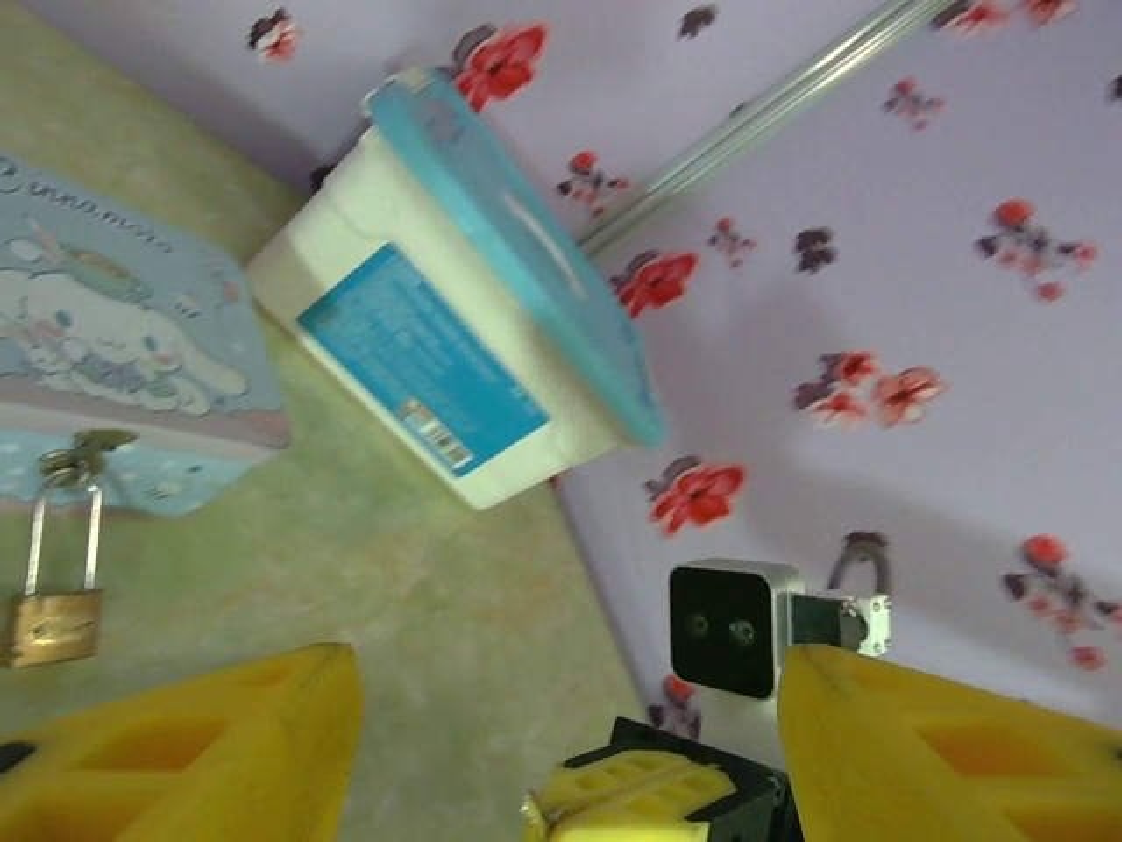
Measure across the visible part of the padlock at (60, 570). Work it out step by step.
Physical size: about 7.3 cm
Edges: (51, 662), (71, 467)
Size in pixels = sqrt((71 - 51)^2 + (662 - 467)^2) = 196 px
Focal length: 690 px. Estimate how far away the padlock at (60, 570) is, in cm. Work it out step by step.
Depth = focal length * physical size / size in pixels = 690 * 7.3 / 196 = 25.7 cm
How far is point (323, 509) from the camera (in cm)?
44.8
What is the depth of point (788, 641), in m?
0.221
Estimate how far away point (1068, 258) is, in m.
0.670
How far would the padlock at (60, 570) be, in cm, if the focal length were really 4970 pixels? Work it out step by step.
Depth = focal length * physical size / size in pixels = 4970 * 7.3 / 196 = 185.1 cm
